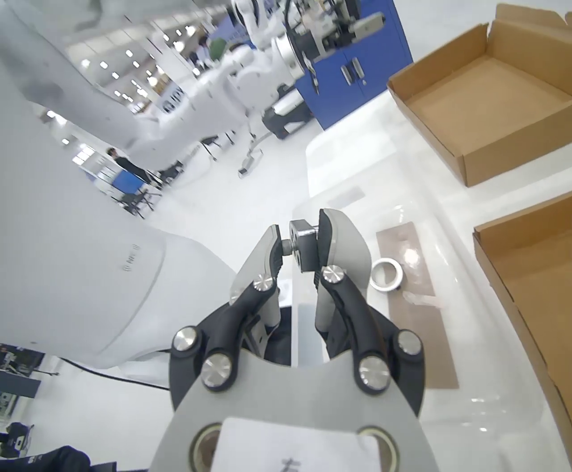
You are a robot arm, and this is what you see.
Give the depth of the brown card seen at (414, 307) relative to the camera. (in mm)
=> 277
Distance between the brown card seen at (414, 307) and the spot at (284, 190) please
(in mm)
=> 1765
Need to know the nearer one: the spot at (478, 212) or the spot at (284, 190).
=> spot at (478, 212)
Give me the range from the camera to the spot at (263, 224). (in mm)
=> 1864
